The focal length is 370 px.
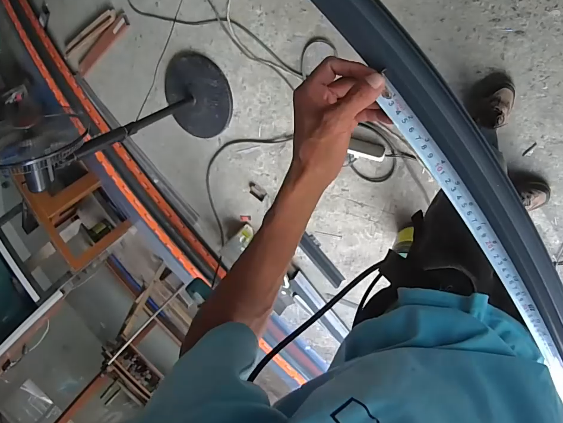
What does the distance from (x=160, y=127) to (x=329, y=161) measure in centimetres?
177.3

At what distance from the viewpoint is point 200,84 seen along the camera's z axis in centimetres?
142.0

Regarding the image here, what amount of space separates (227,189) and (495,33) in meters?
1.29

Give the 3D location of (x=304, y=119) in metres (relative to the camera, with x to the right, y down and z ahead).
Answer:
(0.020, -0.080, 0.313)

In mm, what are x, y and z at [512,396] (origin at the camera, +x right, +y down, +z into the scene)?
(194, 159, 236)

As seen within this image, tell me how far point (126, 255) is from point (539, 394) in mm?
2910

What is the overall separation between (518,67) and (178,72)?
4.237 feet

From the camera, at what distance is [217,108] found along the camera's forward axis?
1441 mm

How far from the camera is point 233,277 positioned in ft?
1.14

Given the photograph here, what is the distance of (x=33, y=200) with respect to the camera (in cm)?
178.7

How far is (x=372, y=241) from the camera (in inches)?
56.55

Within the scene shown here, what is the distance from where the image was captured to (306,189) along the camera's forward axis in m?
0.33

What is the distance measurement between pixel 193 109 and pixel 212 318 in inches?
51.13

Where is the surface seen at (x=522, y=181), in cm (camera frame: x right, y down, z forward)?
(75.1, -9.9, 95.9)

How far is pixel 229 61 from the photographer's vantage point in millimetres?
1331

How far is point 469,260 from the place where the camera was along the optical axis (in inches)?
16.08

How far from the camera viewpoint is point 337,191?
1.40 m

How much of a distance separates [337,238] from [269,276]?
1.22 meters
